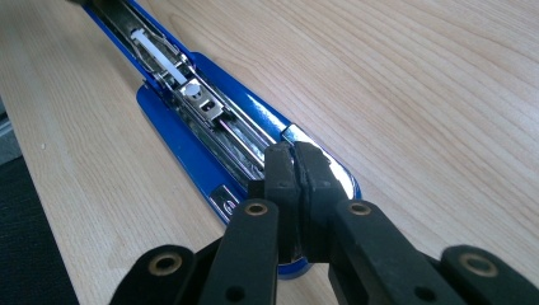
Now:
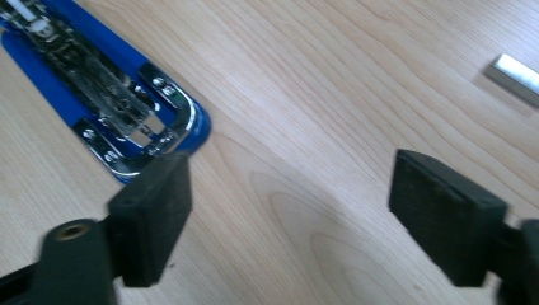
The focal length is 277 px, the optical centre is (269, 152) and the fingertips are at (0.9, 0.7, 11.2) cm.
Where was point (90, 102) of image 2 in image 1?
[232, 166]
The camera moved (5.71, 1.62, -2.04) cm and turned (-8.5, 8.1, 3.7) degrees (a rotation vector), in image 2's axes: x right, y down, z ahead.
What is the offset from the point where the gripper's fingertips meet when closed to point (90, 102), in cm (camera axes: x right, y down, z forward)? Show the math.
Match in image 1: (232, 166)
Lens distortion: small
Corrected for the turn = (232, 166) rotated by (8.5, -8.1, -3.7) degrees = (191, 128)
Parallax in x = 191 − 90 = 101 px
Pixels from centre = 191 − 269 = -78 px
Depth = (focal length × move right − pixels from centre × move ahead) / parallax = (277 × 5.71 − (-78) × (-2.04)) / 101 = (1581.67 − 159.12) / 101 = 1422.55 / 101 = 14.1 cm
Right of the camera = (x − centre x) × depth / focal length = (90 − 269) × 14.1 / 277 = -9.1 cm
Down from the camera = (y − centre y) × depth / focal length = (102 − 152) × 14.1 / 277 = -2.5 cm
From the fingertips = (right, down, depth) − fingertips = (-9.1, -2.5, 14.1) − (0.9, 0.7, 11.2) = (-10.0, -3.2, 2.9) cm
Between the fingers? no
